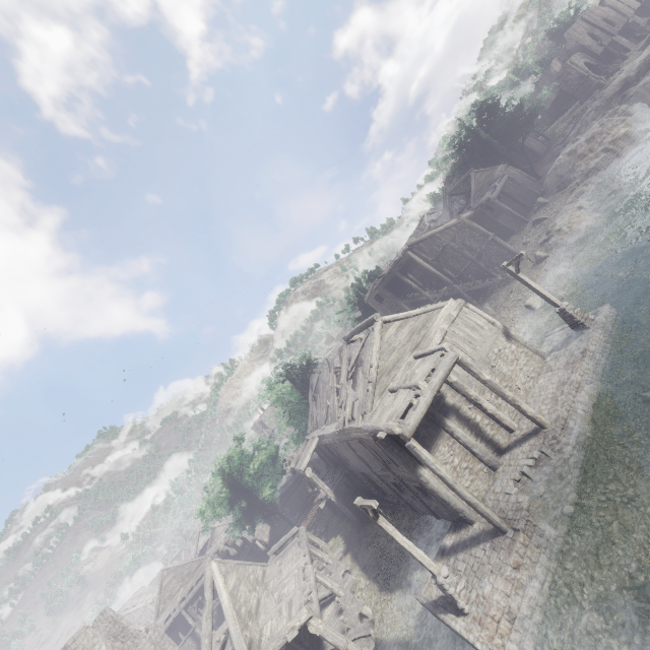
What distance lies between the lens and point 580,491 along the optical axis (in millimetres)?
11836

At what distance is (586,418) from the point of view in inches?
527

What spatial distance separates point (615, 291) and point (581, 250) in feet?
24.9

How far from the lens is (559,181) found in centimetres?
3375

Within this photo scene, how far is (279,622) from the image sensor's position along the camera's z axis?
13.2 meters

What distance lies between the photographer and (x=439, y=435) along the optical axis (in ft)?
48.9

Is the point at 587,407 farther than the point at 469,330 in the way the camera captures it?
No

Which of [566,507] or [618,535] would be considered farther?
[566,507]

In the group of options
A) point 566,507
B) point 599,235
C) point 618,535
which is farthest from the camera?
point 599,235

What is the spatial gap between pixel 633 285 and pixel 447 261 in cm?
1664

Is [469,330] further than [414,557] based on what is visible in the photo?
Yes

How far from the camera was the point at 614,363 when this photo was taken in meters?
14.4

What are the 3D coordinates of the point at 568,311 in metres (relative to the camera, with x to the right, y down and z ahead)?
(12.47, -0.70, 16.66)

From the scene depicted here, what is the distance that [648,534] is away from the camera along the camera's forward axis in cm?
914

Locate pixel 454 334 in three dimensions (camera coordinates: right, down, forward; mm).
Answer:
(6948, 518, 17438)

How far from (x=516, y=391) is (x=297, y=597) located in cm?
1409

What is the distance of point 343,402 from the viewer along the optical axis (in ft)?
58.2

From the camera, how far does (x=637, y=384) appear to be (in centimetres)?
1277

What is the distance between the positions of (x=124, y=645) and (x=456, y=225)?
4432cm

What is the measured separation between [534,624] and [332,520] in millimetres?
18420

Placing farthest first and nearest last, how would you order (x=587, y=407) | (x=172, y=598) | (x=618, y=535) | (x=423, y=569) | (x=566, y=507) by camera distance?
(x=172, y=598), (x=423, y=569), (x=587, y=407), (x=566, y=507), (x=618, y=535)

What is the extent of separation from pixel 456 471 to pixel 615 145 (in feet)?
114

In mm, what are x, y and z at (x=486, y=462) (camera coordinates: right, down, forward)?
(7286, 6189, 14617)
